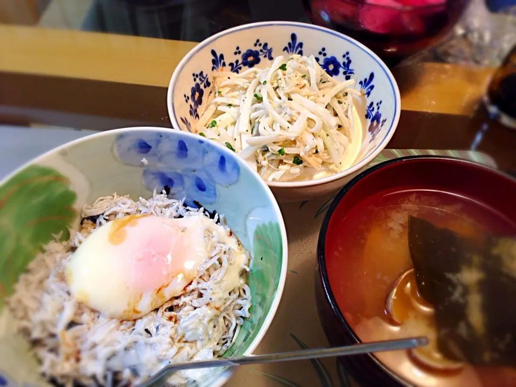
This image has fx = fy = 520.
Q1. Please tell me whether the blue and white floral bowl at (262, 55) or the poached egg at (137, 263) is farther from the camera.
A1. The blue and white floral bowl

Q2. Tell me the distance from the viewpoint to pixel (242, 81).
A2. About 31.0 centimetres

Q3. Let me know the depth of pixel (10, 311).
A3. About 18.2 centimetres

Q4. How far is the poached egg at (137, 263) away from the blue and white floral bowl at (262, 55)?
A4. About 17.0 centimetres

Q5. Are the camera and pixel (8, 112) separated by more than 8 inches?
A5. Yes

